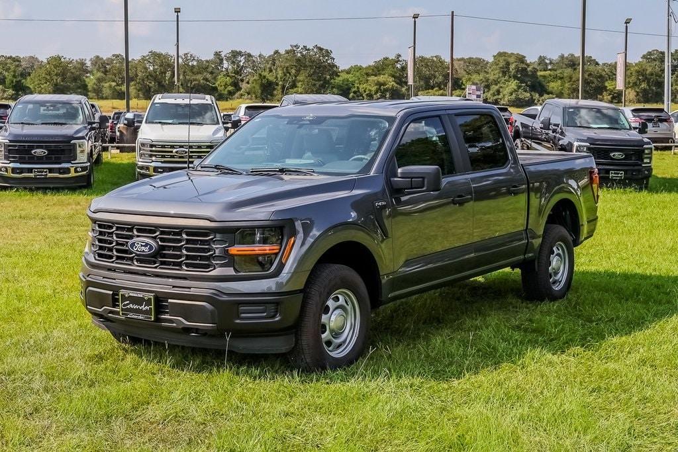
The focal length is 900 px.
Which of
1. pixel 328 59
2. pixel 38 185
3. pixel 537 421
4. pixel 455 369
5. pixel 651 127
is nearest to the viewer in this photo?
pixel 537 421

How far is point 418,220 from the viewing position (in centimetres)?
665

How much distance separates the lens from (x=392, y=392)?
5.45m

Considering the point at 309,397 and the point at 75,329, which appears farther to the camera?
the point at 75,329

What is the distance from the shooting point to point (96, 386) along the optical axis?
18.3ft

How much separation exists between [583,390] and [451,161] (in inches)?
90.9

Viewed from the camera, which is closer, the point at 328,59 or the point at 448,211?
the point at 448,211

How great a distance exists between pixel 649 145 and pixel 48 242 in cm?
1291

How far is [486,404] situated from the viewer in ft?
17.4

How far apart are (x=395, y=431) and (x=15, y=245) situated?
773 centimetres

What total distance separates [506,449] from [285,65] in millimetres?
71015

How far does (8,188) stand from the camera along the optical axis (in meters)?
18.4

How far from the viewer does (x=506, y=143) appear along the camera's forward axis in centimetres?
795

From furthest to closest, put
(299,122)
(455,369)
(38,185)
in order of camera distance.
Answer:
(38,185) > (299,122) > (455,369)

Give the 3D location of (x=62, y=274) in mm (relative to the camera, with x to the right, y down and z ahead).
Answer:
(-2838, 503, 9289)

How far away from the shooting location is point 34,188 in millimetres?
18297

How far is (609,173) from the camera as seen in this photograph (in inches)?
744

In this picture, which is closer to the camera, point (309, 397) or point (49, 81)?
point (309, 397)

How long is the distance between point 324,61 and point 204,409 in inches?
2826

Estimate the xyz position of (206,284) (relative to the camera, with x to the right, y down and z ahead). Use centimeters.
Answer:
(-81, 36, 553)

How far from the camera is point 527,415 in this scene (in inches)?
202

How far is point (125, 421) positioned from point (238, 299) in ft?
3.19

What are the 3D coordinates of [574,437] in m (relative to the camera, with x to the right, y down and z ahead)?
(1.25, 1.13, 4.82)
